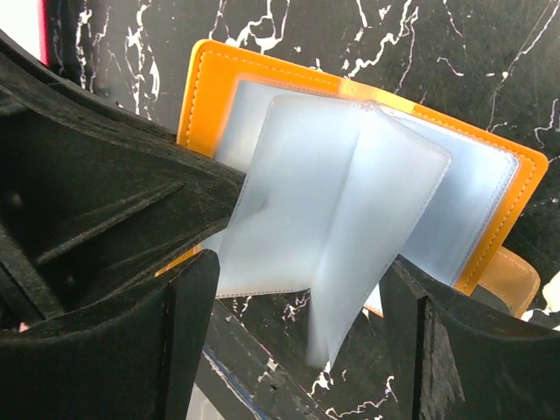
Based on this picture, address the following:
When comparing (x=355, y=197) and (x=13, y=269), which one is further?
(x=355, y=197)

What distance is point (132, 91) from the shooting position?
0.330 metres

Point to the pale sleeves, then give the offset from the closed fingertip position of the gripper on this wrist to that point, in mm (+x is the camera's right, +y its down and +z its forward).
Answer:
(338,193), offset (16, -25, -3)

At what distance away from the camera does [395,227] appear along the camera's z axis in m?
0.119

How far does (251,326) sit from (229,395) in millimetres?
95

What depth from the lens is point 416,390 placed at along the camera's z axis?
92mm

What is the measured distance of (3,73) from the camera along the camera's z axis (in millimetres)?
94

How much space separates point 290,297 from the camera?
0.257 metres

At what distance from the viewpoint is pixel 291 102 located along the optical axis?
13.0 centimetres

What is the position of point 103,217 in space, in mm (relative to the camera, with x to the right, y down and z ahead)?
(-54, 2, 122)

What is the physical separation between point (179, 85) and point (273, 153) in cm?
17.8

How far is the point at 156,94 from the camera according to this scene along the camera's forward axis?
1.008ft

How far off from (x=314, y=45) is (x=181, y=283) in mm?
145

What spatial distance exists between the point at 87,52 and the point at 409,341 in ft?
1.273

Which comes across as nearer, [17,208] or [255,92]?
[17,208]

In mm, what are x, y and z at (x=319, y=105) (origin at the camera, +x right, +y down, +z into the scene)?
(14, -36, 132)

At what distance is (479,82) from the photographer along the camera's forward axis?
0.480 ft

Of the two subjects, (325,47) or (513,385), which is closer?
(513,385)
